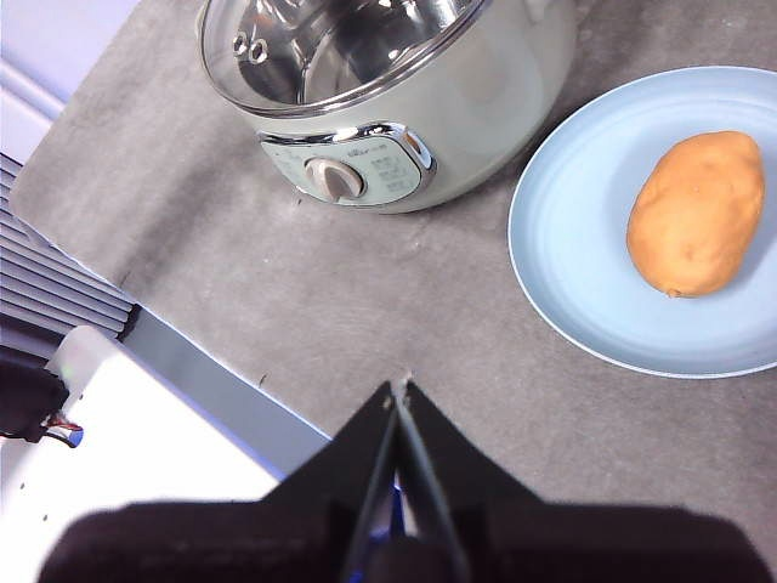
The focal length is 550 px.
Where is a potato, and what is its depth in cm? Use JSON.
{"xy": [695, 213], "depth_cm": 28.0}
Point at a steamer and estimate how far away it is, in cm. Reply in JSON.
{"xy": [486, 109], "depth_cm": 33.5}
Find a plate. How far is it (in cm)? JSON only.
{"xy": [571, 269], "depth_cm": 35.3}
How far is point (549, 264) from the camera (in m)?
0.358
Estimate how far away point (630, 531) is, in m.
0.055
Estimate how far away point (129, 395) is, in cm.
49.1
